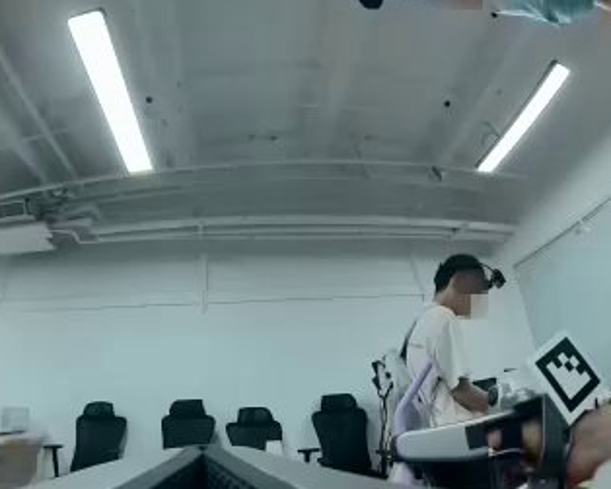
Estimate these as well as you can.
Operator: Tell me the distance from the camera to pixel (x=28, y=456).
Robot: From the viewpoint of this photo, pixel (x=28, y=456) is 1.47 m away.
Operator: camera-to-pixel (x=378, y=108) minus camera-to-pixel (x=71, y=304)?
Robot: The depth of pixel (x=378, y=108) minus the depth of pixel (x=71, y=304) comes out to 0.85 m.
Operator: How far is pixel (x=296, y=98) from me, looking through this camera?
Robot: Pixel (x=296, y=98) has a depth from the camera of 2.87 m.
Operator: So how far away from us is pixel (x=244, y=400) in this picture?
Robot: Pixel (x=244, y=400) appears at a camera distance of 2.44 m.
